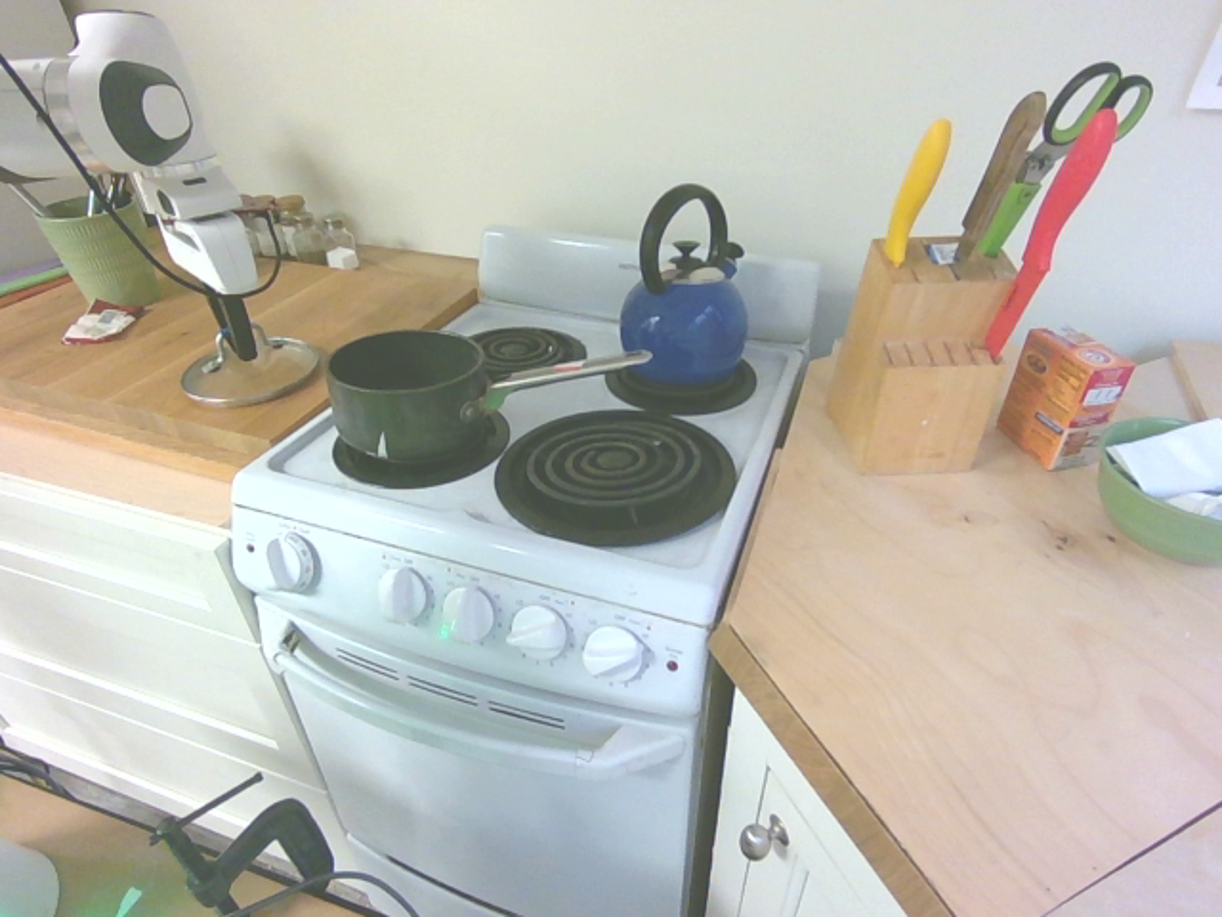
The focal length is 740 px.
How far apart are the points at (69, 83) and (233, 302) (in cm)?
24.8
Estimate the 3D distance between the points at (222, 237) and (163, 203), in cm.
6.4
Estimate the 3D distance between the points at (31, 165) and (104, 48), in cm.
12.0
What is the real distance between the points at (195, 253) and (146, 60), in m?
0.18
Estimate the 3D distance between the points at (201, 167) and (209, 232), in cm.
7.7
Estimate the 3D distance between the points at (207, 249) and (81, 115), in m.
0.14
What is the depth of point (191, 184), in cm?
73.1
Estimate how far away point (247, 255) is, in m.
0.75
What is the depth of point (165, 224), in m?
0.77
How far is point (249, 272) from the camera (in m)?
0.76
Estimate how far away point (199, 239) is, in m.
0.72
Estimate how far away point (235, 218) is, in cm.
74.4
